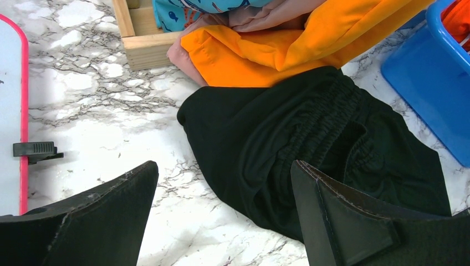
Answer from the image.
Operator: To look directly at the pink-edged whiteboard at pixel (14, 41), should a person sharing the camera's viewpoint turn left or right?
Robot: Left
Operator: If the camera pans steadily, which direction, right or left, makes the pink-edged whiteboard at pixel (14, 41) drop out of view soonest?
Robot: Right
